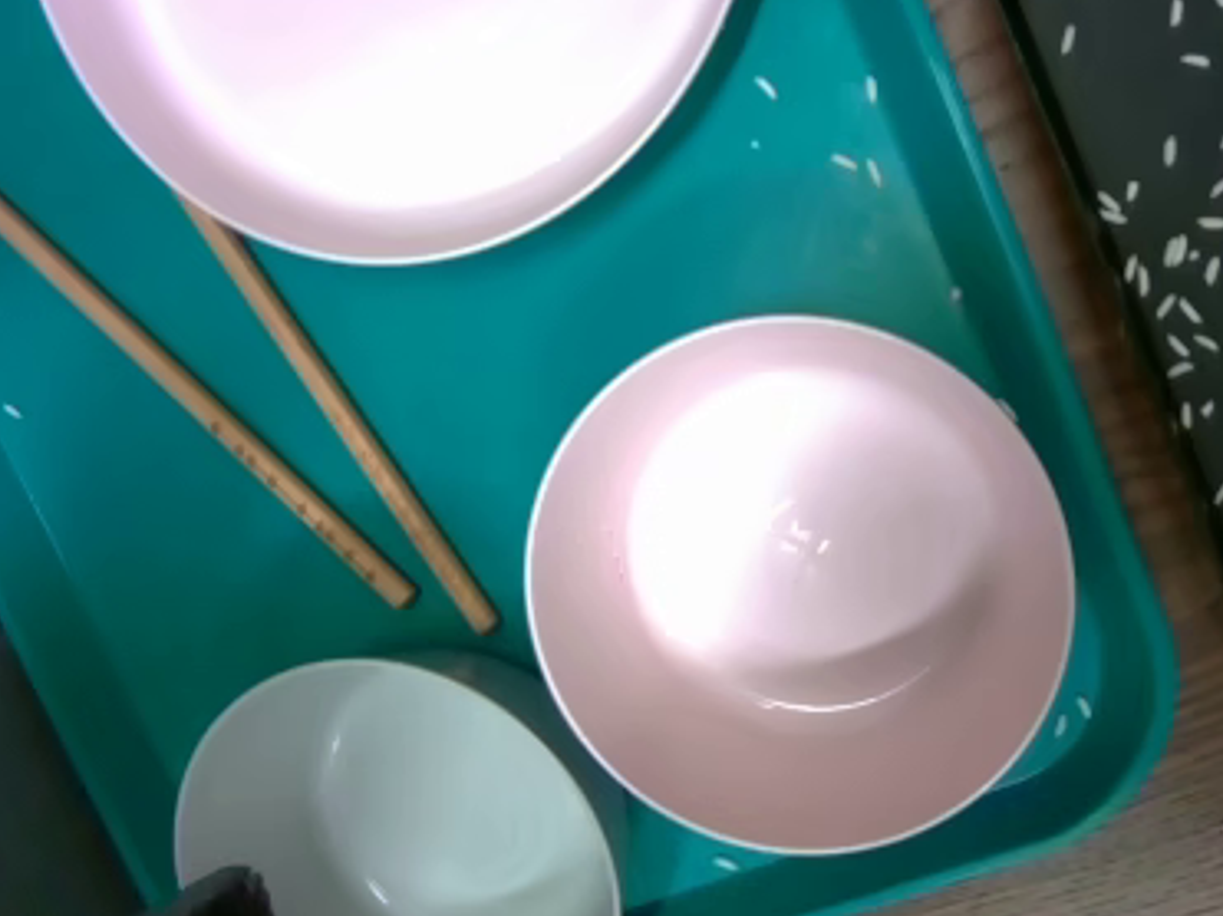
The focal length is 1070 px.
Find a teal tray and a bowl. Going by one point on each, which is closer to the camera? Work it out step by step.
Teal tray: at (166, 591), depth ≈ 31.7 cm
Bowl: at (796, 574), depth ≈ 27.8 cm
Depths: 27.8 < 31.7
Answer: bowl
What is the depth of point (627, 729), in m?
0.255
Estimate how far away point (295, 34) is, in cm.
27.5
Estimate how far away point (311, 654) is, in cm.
31.2
